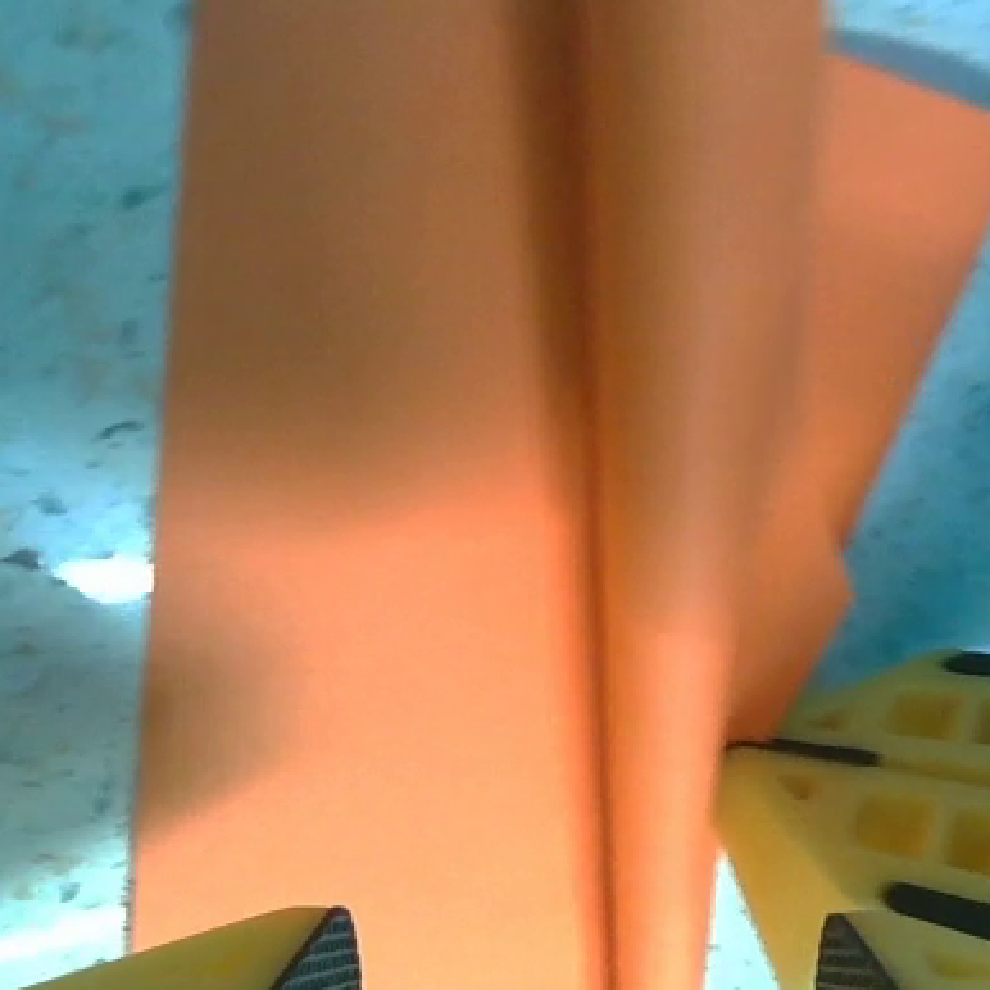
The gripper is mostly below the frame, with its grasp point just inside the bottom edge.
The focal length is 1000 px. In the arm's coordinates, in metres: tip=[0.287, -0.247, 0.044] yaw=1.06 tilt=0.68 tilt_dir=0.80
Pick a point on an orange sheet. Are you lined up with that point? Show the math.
Orange sheet: at (552, 355)
Where the gripper would land if lowered vertically: (405, 750)
Offset right in the image ≈ 0.021 m
Offset up in the image ≈ 0.043 m
Image right, in the arm's axes = (cos(yaw), sin(yaw)) = (cos(1.06), sin(1.06)) = (0.489, 0.872)
Image up, in the arm's axes = (-sin(yaw), cos(yaw)) = (-0.872, 0.489)
Move = offset right × image right + offset up × image up = 0.021 × (0.489, 0.872) + 0.043 × (-0.872, 0.489) = (-0.027, 0.039) m
Target = tip + move = (0.287, -0.247) + (-0.027, 0.039) = (0.260, -0.208) m
Distance to move = √((-0.027)² + 0.039²) = 0.047 m
Lined up (within 0.02 m)? 0.047 ≥ 0.02, so no
